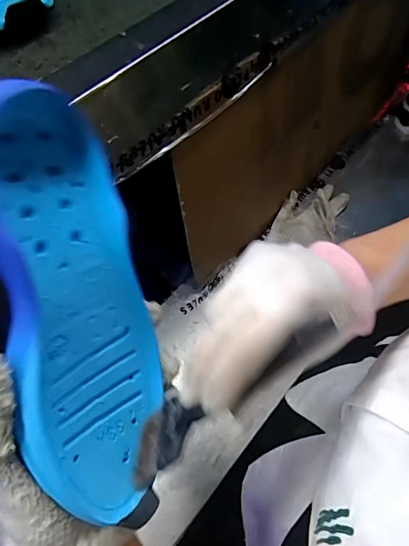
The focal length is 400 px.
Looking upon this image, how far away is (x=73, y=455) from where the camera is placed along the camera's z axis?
22.1 centimetres

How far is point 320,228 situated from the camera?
705 millimetres

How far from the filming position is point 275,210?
723mm

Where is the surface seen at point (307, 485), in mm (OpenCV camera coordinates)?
(85, 174, 340)

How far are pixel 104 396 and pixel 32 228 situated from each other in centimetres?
10.6

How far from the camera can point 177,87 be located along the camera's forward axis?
0.359m

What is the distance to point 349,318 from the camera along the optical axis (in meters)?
0.194

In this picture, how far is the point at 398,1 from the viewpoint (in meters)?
0.675

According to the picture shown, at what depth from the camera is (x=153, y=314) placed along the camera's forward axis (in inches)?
10.57

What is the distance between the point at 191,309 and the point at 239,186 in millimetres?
212

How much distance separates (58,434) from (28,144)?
0.494 ft

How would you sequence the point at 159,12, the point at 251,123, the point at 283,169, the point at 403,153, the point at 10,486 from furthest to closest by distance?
the point at 403,153, the point at 283,169, the point at 251,123, the point at 159,12, the point at 10,486

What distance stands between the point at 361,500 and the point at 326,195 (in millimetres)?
599

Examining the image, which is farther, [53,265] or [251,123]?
[251,123]

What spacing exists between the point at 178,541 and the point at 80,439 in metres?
0.385

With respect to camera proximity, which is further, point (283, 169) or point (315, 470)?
point (283, 169)

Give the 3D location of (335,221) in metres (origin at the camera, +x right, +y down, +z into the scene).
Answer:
(0.241, -0.096, 0.718)

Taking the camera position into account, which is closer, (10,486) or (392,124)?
(10,486)

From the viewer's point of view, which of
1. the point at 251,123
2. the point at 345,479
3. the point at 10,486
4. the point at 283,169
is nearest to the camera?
the point at 10,486

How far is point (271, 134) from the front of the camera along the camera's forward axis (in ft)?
1.895

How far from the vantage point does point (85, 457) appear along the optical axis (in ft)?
0.741

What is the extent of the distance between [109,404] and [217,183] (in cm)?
37.2

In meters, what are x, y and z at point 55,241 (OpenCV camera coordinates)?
(-0.079, -0.017, 0.216)
